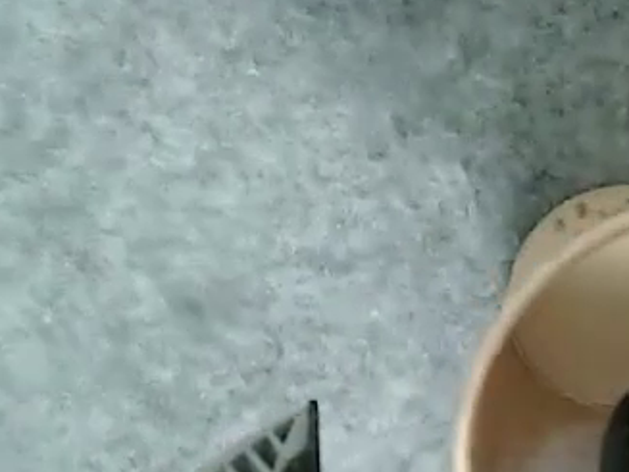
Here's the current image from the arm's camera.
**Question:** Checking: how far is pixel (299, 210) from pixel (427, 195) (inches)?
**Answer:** Best guess: 1.2 inches.

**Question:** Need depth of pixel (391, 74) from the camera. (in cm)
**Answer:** Around 19.5 centimetres.

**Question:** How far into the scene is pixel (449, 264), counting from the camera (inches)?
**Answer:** Estimated at 7.8 inches.

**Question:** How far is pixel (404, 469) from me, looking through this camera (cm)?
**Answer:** I'd say 21.1 centimetres.

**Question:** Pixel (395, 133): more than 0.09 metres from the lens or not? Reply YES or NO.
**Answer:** YES

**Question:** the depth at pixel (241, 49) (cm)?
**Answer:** Close to 20.2 centimetres.

